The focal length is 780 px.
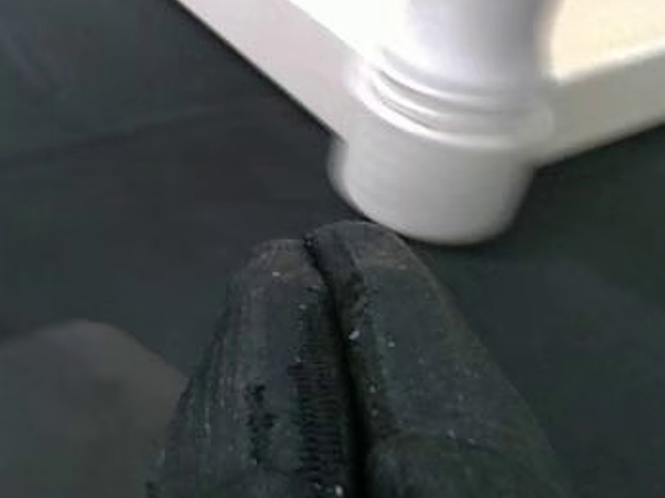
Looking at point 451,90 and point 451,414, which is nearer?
point 451,414

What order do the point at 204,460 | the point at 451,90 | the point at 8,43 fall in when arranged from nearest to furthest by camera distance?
1. the point at 204,460
2. the point at 451,90
3. the point at 8,43

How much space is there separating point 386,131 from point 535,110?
4.3 centimetres

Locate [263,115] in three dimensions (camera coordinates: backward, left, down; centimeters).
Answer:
(-29.9, 2.7, -5.0)

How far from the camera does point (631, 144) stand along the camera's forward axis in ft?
1.043

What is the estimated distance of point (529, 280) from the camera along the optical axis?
248 millimetres

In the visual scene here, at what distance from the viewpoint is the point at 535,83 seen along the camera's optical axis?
22.9 cm

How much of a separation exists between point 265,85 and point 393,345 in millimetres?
257

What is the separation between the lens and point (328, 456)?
0.209 ft

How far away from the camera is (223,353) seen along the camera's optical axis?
7.3 cm

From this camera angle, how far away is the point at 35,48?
0.311 m

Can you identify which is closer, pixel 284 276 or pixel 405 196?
pixel 284 276

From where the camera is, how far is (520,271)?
9.84 inches

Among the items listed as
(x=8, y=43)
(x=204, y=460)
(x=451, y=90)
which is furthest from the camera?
(x=8, y=43)

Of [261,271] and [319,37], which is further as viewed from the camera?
[319,37]

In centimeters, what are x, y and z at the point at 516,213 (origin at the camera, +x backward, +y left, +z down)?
(-26.9, -6.0, -1.2)

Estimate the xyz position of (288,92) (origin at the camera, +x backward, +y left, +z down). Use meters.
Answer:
(-0.313, 0.019, -0.062)

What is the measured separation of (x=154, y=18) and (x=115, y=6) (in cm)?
2.1

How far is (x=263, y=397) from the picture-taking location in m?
0.066

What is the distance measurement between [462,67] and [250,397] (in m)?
0.171

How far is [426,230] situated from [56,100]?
0.480 ft

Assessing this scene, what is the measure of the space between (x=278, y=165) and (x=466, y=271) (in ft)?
0.247

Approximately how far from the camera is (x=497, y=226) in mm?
255
